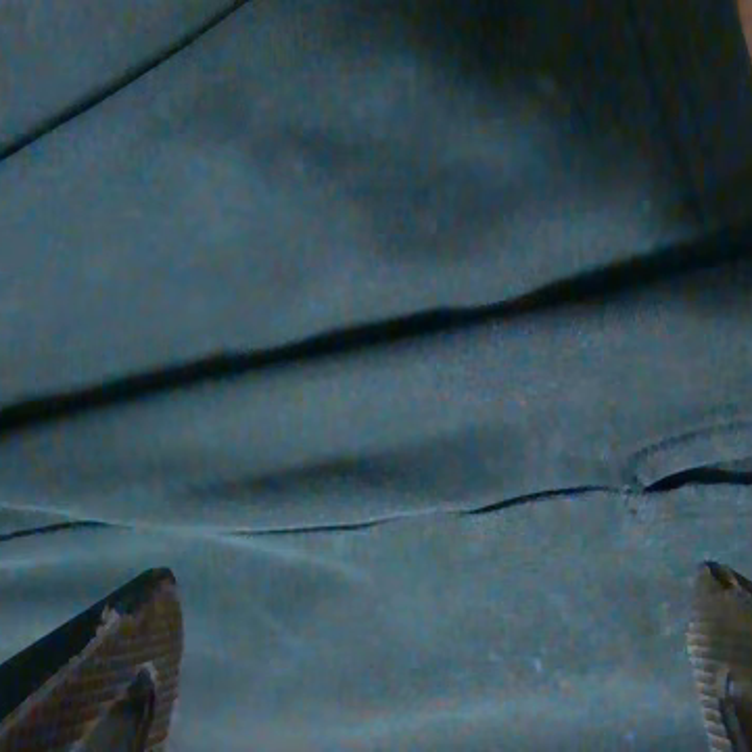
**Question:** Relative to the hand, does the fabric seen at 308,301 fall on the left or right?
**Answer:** Left

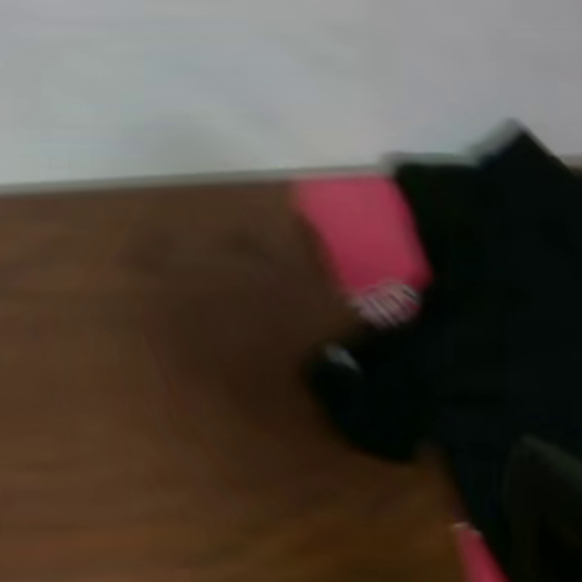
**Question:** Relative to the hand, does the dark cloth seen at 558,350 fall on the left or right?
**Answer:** Right

